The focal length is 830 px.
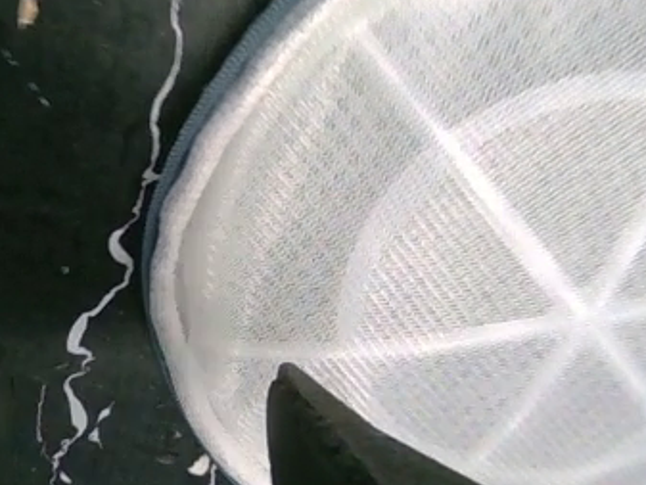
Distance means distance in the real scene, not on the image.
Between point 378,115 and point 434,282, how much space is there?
0.123 ft

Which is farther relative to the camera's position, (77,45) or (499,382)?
(499,382)

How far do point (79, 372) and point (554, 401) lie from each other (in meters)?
0.10

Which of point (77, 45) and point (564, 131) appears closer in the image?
point (77, 45)

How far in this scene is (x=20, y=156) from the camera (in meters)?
0.15

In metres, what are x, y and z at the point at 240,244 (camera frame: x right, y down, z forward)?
(-0.016, 0.000, 0.161)

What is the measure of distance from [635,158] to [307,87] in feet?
0.23

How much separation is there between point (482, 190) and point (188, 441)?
83 mm

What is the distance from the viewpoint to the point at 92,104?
149mm

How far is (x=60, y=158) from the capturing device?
0.498ft

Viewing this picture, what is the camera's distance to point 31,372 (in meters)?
0.17

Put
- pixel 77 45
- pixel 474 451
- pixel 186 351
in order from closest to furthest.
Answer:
pixel 77 45, pixel 186 351, pixel 474 451

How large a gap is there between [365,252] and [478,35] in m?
0.04

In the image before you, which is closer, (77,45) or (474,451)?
(77,45)

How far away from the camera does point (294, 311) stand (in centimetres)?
17.0

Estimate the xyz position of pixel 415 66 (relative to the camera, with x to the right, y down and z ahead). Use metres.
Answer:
(0.016, -0.032, 0.159)

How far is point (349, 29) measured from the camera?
150mm

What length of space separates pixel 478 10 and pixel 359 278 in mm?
54

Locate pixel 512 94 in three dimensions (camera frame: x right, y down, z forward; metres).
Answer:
(0.035, -0.028, 0.168)

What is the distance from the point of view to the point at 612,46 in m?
0.17

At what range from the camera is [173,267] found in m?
0.16

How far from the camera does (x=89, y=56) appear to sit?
146 millimetres

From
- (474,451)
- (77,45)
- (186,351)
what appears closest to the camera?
(77,45)
